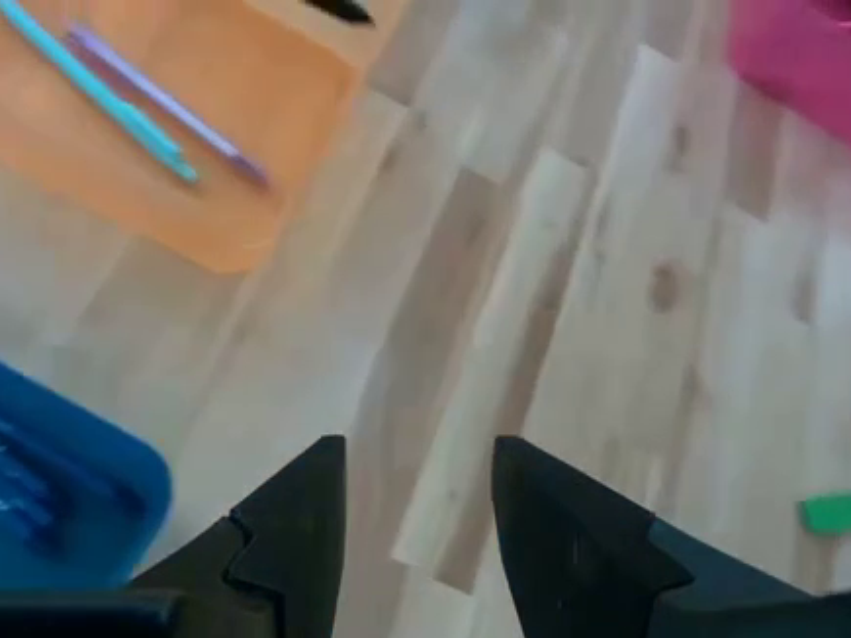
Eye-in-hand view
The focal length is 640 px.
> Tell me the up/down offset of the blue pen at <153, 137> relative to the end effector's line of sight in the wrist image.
Shift 51 millimeters up to line up.
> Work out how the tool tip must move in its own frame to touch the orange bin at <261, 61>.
The TCP reaches the orange bin at <261, 61> after a tool-frame translation of 76 millimeters to the left, 92 millimeters up and 308 millimeters forward.
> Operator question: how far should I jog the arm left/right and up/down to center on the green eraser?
Move 270 millimeters to the right and 162 millimeters down.
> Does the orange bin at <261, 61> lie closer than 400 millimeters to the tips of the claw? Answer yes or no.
yes
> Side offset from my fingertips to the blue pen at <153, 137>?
123 millimeters to the left.
